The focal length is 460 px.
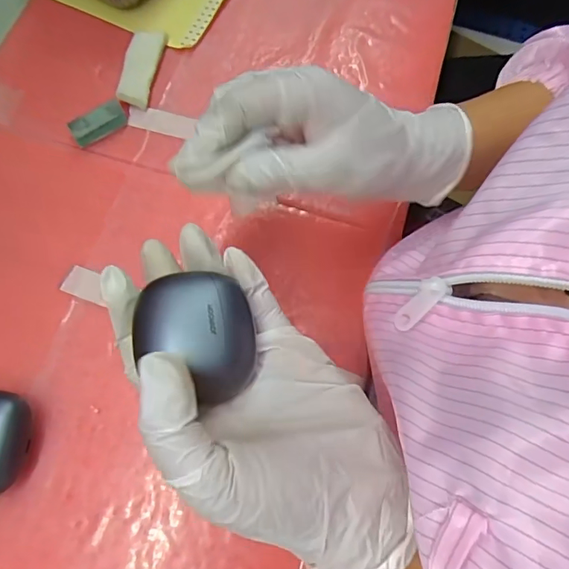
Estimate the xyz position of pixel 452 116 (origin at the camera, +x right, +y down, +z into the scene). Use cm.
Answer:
(9.7, -9.7, 26.6)

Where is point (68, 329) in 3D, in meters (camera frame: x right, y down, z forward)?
(-0.139, 0.029, 0.296)

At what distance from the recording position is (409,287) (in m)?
0.211

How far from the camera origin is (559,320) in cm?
15.7

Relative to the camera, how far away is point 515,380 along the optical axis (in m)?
0.159

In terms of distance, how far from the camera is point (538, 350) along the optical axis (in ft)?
0.531

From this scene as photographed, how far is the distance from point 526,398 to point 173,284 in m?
0.142

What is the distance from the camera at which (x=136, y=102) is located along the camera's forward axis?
34.8cm

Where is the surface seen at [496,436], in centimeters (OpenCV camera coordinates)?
(6.8, 4.8, 14.7)

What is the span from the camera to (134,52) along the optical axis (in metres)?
0.351

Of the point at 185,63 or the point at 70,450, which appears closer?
the point at 70,450

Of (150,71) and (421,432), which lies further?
(150,71)

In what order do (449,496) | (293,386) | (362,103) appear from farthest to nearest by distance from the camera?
(362,103)
(293,386)
(449,496)

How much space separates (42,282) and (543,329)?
0.950ft

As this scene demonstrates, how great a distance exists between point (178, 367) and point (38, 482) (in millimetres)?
175

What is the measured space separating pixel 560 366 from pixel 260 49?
13.19 inches

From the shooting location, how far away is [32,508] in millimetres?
264

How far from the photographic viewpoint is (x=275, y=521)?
153mm

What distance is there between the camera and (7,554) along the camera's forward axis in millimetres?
256

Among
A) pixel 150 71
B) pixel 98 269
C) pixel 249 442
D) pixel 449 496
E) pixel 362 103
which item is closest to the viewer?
pixel 449 496

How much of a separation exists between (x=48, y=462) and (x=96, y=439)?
2.9 centimetres

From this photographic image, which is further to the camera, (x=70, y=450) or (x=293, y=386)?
(x=70, y=450)

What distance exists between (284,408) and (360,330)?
0.439ft
